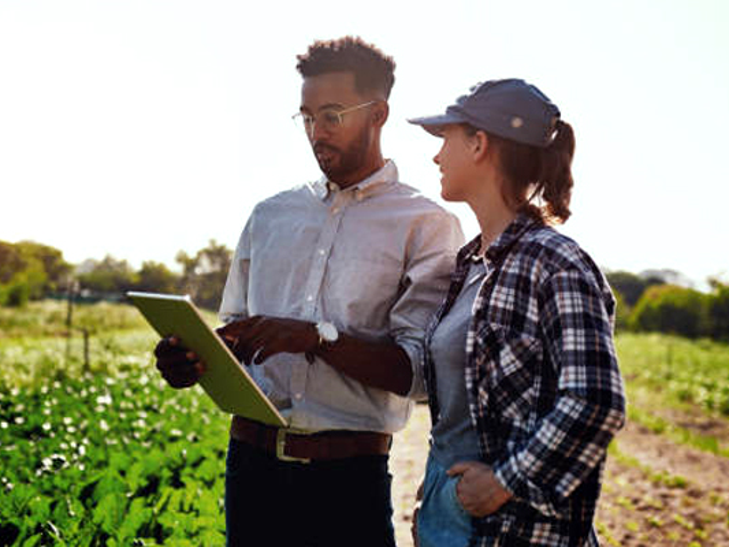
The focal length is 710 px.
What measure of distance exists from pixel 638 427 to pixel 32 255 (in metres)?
64.0

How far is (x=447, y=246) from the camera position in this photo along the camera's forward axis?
6.93 feet

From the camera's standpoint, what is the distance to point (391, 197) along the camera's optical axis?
215 centimetres

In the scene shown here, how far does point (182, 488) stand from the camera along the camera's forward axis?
3.92 m

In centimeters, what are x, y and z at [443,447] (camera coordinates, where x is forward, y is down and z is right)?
(176, 43, 20)

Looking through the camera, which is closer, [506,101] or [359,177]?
[506,101]

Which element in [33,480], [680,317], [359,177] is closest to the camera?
[359,177]

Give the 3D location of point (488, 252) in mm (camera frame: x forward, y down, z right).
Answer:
(1613, -48, 283)

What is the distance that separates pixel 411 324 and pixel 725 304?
62.5m

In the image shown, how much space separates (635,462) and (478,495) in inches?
349

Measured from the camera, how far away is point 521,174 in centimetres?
169

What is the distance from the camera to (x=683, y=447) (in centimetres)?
1149

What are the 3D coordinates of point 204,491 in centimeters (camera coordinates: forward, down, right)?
(372, 115, -84)

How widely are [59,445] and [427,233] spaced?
3.90 m

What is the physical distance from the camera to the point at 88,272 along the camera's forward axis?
6001 cm

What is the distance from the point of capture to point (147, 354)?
49.2 ft

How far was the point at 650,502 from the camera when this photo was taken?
710 cm

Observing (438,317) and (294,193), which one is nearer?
(438,317)

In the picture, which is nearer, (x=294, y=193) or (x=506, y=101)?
(x=506, y=101)

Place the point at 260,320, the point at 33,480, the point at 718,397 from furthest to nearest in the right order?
the point at 718,397 → the point at 33,480 → the point at 260,320

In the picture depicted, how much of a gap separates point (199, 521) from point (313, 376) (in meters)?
1.49

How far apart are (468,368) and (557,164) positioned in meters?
0.52

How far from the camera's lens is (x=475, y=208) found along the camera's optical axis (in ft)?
5.83
